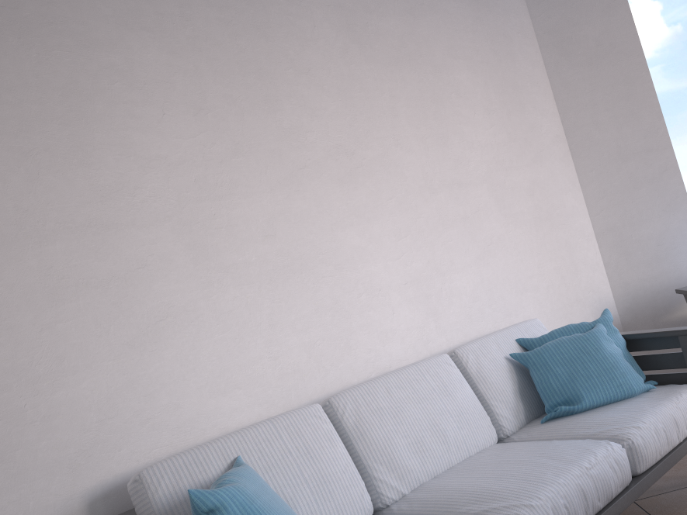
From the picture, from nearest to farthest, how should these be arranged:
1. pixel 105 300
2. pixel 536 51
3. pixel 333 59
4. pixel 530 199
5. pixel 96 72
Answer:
pixel 105 300 → pixel 96 72 → pixel 333 59 → pixel 530 199 → pixel 536 51

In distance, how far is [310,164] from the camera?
2.70 meters

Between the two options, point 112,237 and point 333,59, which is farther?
point 333,59

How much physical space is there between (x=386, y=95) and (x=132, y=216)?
140 cm

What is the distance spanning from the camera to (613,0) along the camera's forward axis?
411cm

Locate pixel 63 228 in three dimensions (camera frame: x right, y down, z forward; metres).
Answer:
(-0.81, -0.08, 2.02)

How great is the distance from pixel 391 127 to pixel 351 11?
1.81 ft

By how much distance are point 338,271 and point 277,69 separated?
828 millimetres

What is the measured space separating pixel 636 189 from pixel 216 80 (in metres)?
2.69

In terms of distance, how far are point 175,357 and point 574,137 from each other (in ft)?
9.50

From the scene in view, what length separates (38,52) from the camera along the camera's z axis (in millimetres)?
2094

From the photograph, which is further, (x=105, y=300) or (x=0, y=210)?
(x=105, y=300)

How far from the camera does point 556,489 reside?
1933 millimetres

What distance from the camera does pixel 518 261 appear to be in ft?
11.4

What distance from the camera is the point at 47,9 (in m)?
2.15

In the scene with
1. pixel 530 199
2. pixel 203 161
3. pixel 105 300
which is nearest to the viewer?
pixel 105 300

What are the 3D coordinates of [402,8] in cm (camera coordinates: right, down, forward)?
(29, -120, 333)

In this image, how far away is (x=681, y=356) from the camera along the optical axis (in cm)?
276

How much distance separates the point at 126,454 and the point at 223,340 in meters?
0.47

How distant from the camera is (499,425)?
8.60ft

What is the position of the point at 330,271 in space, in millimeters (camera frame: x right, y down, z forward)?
(-50, 52, 2644)

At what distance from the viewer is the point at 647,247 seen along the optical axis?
4015mm

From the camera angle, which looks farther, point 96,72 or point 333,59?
point 333,59
